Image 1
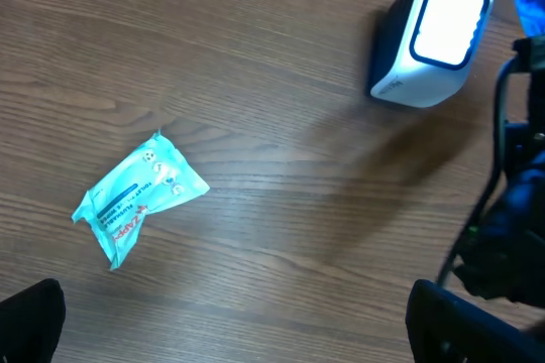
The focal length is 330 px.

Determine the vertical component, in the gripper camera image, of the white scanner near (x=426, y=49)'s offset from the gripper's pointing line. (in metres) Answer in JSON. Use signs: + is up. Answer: {"up_m": 0.047}
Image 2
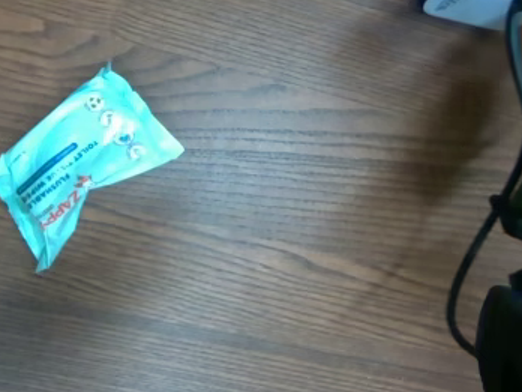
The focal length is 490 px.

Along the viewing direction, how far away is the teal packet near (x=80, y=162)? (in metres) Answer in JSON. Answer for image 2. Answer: {"answer_m": 0.326}
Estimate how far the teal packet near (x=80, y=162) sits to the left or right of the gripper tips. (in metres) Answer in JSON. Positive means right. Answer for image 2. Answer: {"right_m": -0.089}
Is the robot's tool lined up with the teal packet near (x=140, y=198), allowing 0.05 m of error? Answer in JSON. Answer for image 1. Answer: {"answer": false}
